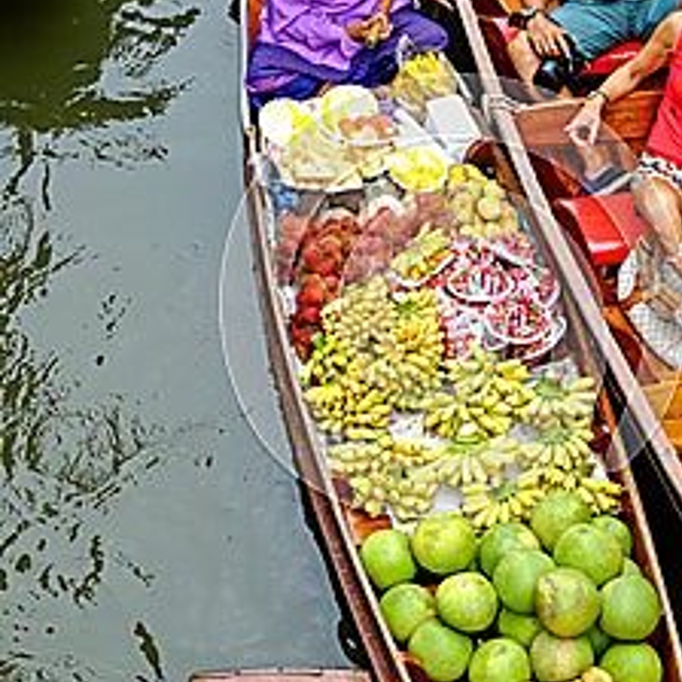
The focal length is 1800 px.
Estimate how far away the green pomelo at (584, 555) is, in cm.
496.1
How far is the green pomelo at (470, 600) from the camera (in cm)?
493.8
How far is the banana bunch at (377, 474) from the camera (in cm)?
534.0
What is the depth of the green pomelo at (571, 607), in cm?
482.0
